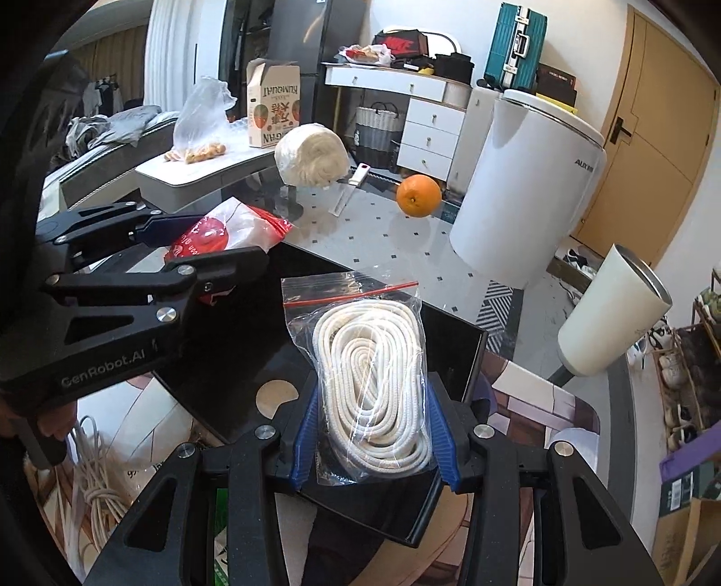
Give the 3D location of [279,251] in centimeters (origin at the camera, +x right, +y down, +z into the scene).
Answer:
(-6.5, -4.2, 17.9)

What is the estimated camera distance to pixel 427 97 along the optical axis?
1227 millimetres

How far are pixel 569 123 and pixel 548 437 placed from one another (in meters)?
0.29

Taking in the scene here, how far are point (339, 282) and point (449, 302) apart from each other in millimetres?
155

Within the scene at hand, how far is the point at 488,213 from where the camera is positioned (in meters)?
0.29

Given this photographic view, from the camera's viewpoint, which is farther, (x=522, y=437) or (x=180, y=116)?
(x=180, y=116)

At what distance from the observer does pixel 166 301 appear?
0.08 meters

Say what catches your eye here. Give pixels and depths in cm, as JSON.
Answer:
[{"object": "black tray", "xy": [455, 361], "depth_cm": 16.4}]

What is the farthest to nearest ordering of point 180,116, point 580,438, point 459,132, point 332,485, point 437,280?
point 459,132, point 180,116, point 437,280, point 580,438, point 332,485

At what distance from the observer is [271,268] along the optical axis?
19.0 cm

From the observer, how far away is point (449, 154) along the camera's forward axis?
56.11 inches

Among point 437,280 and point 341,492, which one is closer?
point 341,492

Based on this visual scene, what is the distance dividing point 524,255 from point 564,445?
0.907 feet

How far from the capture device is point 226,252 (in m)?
0.11

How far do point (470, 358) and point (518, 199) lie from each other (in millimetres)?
209

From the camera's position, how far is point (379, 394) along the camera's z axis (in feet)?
0.37

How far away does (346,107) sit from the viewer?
5.627 feet

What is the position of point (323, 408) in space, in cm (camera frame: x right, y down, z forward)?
(-2.1, 4.0, 11.0)
